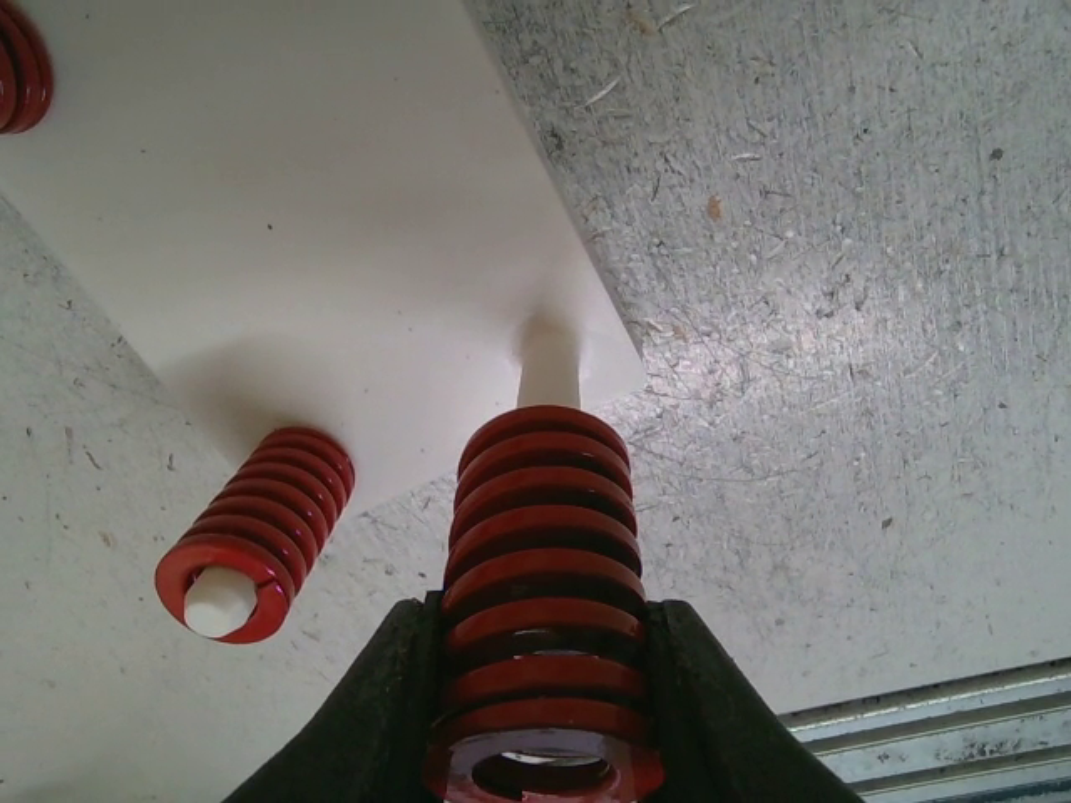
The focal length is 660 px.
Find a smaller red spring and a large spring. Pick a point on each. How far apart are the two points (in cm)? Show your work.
Smaller red spring: pixel (265, 527), depth ~ 14.5 cm
Large spring: pixel (544, 718), depth ~ 7.3 cm
Gap across the image ~ 6.3 cm
Depth gap = 14.5 - 7.3 = 7.2 cm
Distance = sqrt(gap across the image**2 + depth gap**2) = sqrt(6.3**2 + 7.2**2) = 9.6 cm
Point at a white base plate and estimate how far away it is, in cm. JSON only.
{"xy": [298, 193], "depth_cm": 15.4}
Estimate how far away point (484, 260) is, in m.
0.159
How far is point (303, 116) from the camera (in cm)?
14.6
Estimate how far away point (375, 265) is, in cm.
16.0
